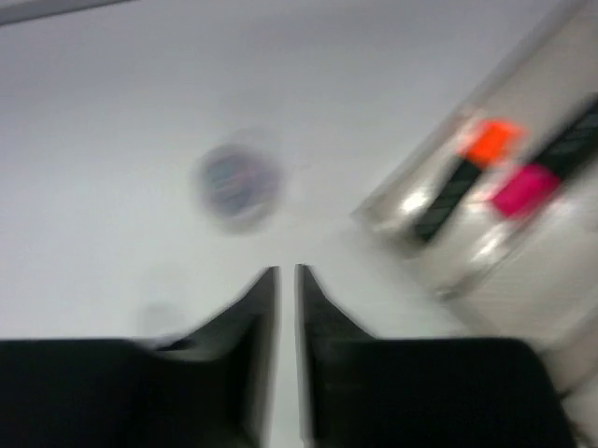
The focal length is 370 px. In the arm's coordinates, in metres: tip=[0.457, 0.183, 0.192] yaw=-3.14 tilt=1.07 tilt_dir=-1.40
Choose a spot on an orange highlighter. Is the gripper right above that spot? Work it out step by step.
Orange highlighter: at (492, 145)
Going straight down, the gripper lands at: (354, 281)
Error right in the image ≈ 0.108 m
Error up in the image ≈ 0.096 m
Image right, in the arm's axes = (cos(yaw), sin(yaw)) = (cos(-3.14), sin(-3.14)) = (-1.000, -0.002)
Image up, in the arm's axes = (-sin(yaw), cos(yaw)) = (0.002, -1.000)
Move = error right · image right + error up · image up = 0.108 · (-1.000, -0.002) + 0.096 · (0.002, -1.000) = (-0.108, -0.096) m
New position = tip + move = (0.457, 0.183) + (-0.108, -0.096) = (0.349, 0.087) m
Distance to move = √((-0.108)² + (-0.096)²) = 0.144 m
Lined up (within 0.02 m)? 0.144 ≥ 0.02, so no
